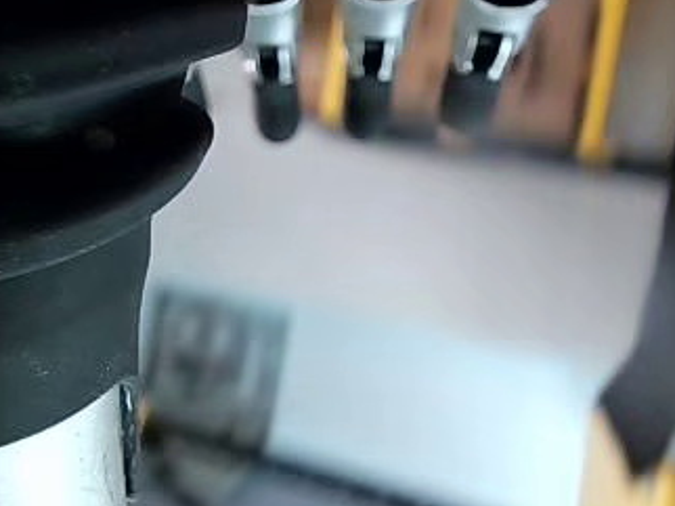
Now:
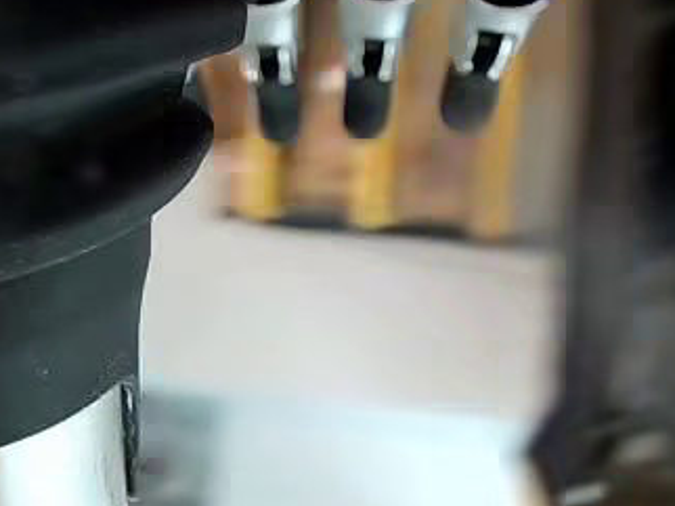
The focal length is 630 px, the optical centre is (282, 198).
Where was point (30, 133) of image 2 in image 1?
on the gripper
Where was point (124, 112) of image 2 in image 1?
on the gripper
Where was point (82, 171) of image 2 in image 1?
on the gripper
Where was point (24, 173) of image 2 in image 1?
on the gripper
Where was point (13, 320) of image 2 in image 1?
on the gripper
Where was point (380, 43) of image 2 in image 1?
on the gripper
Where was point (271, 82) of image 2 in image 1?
on the gripper
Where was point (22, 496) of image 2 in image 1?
on the gripper
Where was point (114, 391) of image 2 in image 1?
on the gripper
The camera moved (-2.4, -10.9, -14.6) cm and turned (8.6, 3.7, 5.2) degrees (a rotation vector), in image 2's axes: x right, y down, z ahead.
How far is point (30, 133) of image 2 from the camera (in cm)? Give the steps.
Match in image 1: it moves with the camera, so can't triangulate
Depth by eye ≈ 6.2 cm
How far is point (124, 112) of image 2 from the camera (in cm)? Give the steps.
Match in image 1: it moves with the camera, so can't triangulate
Depth by eye ≈ 7.0 cm
